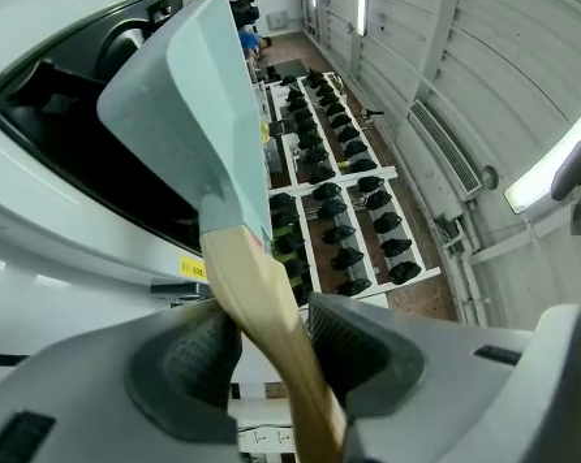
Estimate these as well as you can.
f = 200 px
Q1. Is pixel <236, 351> in excess of 0.2 m from the lens? Answer in JSON.
A1. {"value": false}

Q2. At what distance from the camera does the wooden handle at <259, 319> appear? (Unit: meters) Answer in JSON.
A2. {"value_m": 0.08}

Q3. how far pixel <395, 74> from pixel <418, 308>
(Unit: meters) Answer in JSON.
A3. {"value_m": 3.19}

